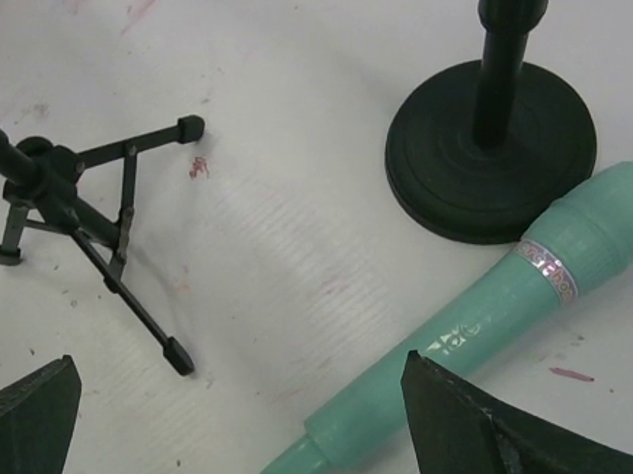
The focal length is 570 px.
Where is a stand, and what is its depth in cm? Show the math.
Position in the image: (494, 140)
Edges: (456, 66), (595, 142)
Apparent size = √((595 - 456)² + (142 - 66)²) = 158 px
Actual size ≈ 8.6 cm
Distance from the camera = focal length · actual size / apparent size = 570 · 8.6 / 158 = 31.0 cm
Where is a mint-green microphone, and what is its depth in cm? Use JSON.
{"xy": [594, 231], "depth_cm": 25.3}
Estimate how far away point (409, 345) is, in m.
0.273
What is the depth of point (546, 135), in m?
0.298
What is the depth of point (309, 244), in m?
0.332
